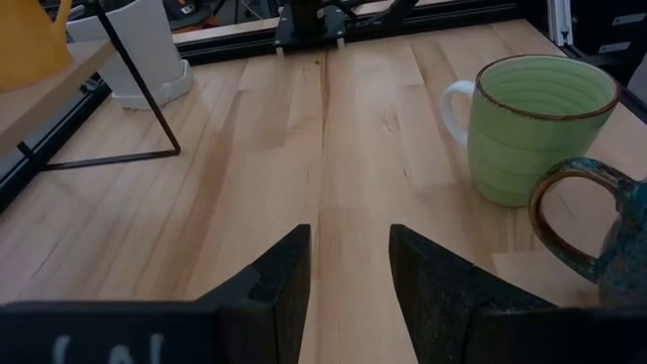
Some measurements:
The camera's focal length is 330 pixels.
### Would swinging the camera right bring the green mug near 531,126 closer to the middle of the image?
yes

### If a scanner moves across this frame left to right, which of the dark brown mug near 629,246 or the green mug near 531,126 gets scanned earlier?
the green mug

